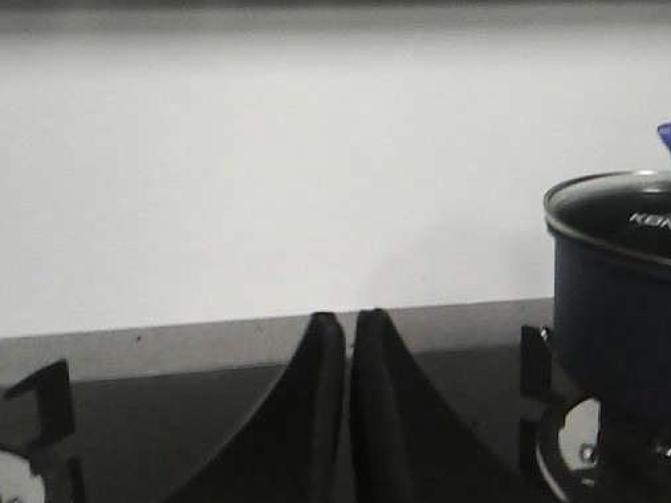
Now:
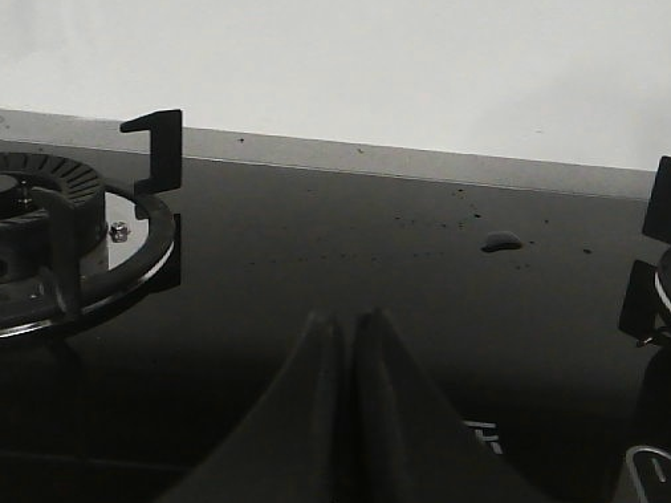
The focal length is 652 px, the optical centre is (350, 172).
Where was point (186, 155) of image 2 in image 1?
[81, 373]
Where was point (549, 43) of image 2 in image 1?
[419, 201]
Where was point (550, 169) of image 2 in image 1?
[441, 315]
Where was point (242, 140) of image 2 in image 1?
[139, 338]
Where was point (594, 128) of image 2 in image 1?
[473, 268]
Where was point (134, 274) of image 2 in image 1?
out of view
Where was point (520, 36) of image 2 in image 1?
[392, 199]
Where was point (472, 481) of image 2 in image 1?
on the gripper
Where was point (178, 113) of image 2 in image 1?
[63, 367]
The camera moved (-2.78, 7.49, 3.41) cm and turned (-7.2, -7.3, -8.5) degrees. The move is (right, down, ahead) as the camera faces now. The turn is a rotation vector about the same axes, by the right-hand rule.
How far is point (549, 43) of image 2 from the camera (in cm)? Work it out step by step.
Match in image 1: (419, 201)
Lens distortion: small
Without the rotation = (419, 201) rotated by (7.2, 7.3, 8.5) degrees = (506, 135)
Shift in y = 135 - 43 = 92 px
Pixels from centre = 135 - 172 = -37 px
Depth = (focal length * move down - pixels from centre * move ahead) / shift = (652 * 7.49 - (-37) * 3.41) / 92 = (4883.48 - (-126.17)) / 92 = 5009.65 / 92 = 54.5 cm
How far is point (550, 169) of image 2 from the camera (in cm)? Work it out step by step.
Match in image 1: (441, 315)
Lens distortion: small
Without the rotation = (441, 315) rotated by (7.2, 7.3, 8.5) degrees = (508, 252)
Shift in y = 252 - 169 = 83 px
Pixels from centre = 252 - 172 = 80 px
Depth = (focal length * move down - pixels from centre * move ahead) / shift = (652 * 7.49 - 80 * 3.41) / 83 = (4883.48 - 272.8) / 83 = 4610.68 / 83 = 55.6 cm
